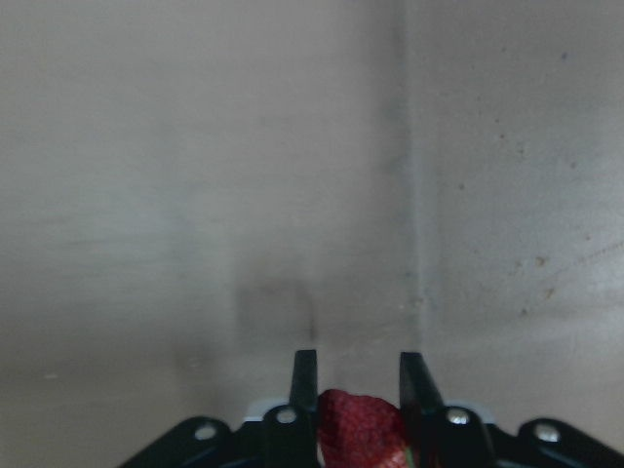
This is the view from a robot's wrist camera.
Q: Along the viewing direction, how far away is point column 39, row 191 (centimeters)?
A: 14.8 cm.
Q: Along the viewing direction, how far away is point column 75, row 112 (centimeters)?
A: 14.4 cm.
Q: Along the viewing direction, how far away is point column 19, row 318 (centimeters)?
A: 15.5 cm.
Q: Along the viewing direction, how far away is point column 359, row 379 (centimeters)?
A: 17.7 cm.
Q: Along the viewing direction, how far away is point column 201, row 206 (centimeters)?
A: 15.6 cm.
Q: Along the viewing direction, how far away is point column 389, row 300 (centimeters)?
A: 17.2 cm.
